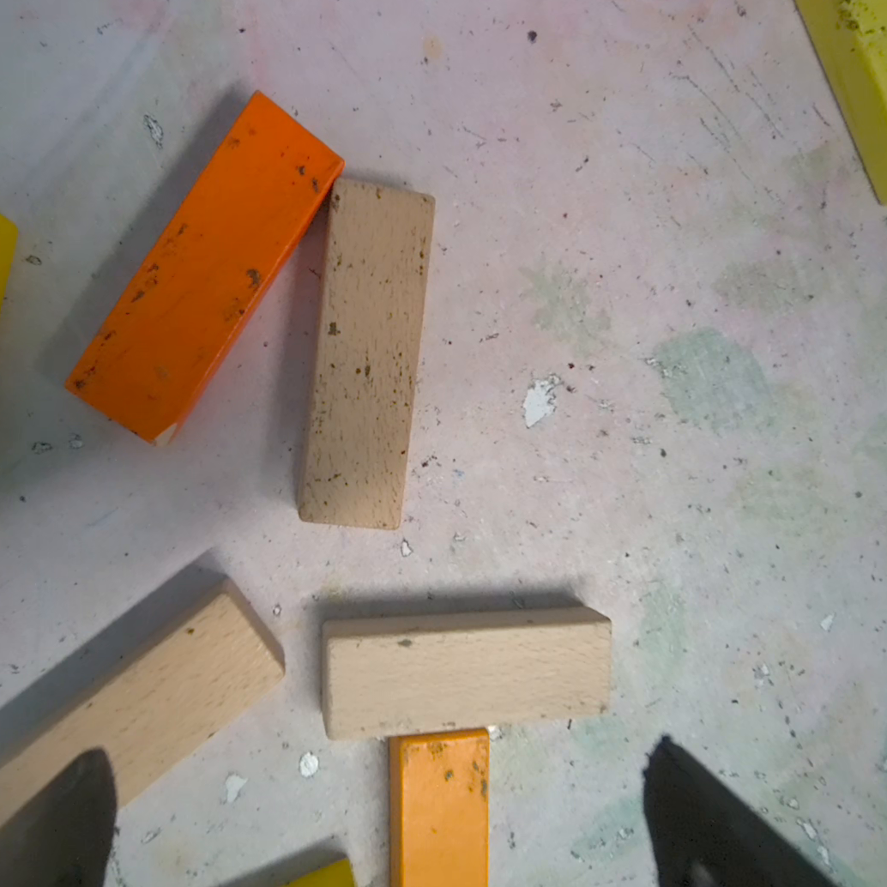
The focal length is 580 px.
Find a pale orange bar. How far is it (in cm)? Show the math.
Position in the image: (437, 824)
Opposite edges: (389, 817), (489, 817)
Size in the image = 489 − 389 = 100 px
Real size ≈ 3.1 cm
Depth = focal length × real size / size in the image = 580 × 3.1 / 100 = 18.0 cm
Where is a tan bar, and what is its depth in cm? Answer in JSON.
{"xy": [466, 672], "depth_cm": 17.1}
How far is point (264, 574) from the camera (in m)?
0.172
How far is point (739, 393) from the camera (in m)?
0.196
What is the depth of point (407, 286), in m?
0.159
